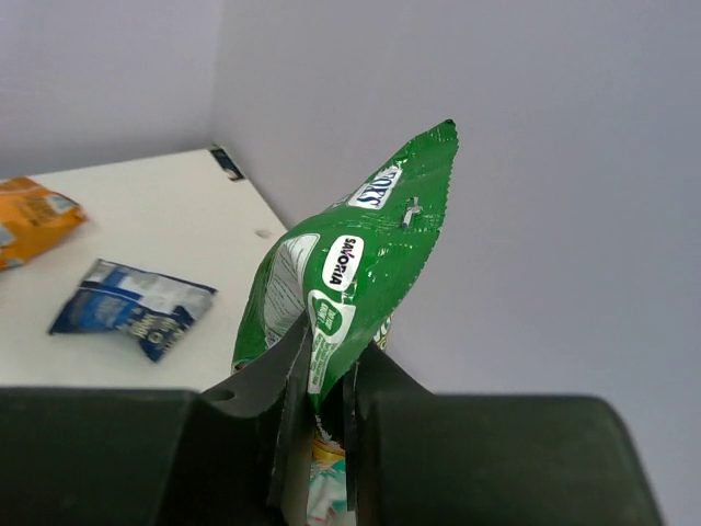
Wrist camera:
**Distance from camera: which is greater, the spot at (301, 248) or the spot at (484, 194)? Answer in a sentence.**
The spot at (484, 194), it's more distant.

**From the viewpoint of this shot, is the spot at (288, 370) under 20 cm away? Return a boolean.**
true

**Estimate the distance that separates the spot at (623, 333) and the spot at (484, 194). Tell me briefly.**
roughly 22.0 cm

**Judging from the image, how far is the spot at (288, 370) from the spot at (157, 20)? Tell me briefly.**
84.6 cm or so.

**which is nearer, the spot at (173, 294) or the spot at (130, 109)
Tell me briefly.**
The spot at (173, 294), I think.

**quick q: the spot at (157, 20) farther from cam than the spot at (623, 333)? Return a boolean.**
true

**Please compute the straight-line distance between the spot at (130, 109) and the spot at (173, 294). Tell me briefly.**
About 42.0 cm apart.

